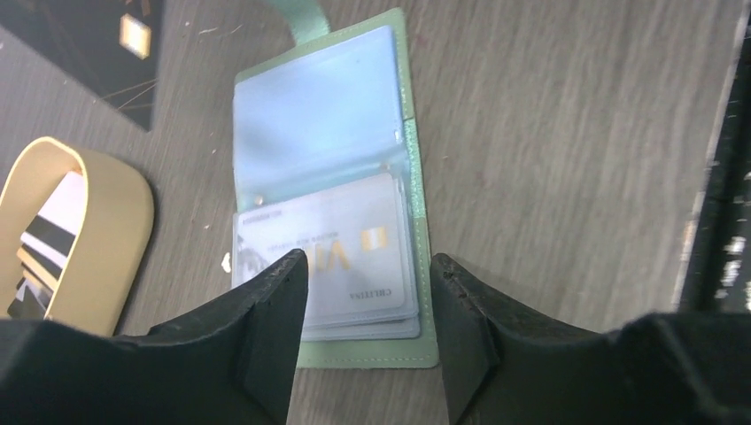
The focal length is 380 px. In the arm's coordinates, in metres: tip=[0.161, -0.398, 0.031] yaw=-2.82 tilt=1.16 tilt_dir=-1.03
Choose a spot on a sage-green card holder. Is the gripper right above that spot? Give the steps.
Sage-green card holder: at (415, 178)
Spot straight below the gripper: (376, 262)
Gap right in the picture ≈ 0.016 m
Gap up in the picture ≈ 0.034 m
Picture right, in the arm's axes = (cos(yaw), sin(yaw)) = (cos(-2.82), sin(-2.82)) = (-0.949, -0.316)
Picture up, in the arm's axes = (-sin(yaw), cos(yaw)) = (0.316, -0.949)
Move = gap right * picture right + gap up * picture up = 0.016 * (-0.949, -0.316) + 0.034 * (0.316, -0.949) = (-0.004, -0.037) m
Target = tip + move = (0.161, -0.398) + (-0.004, -0.037) = (0.157, -0.435) m
Distance to move = sqrt((-0.004)^2 + (-0.037)^2) = 0.037 m
Lined up (within 0.02 m)? 0.037 >= 0.02, so no
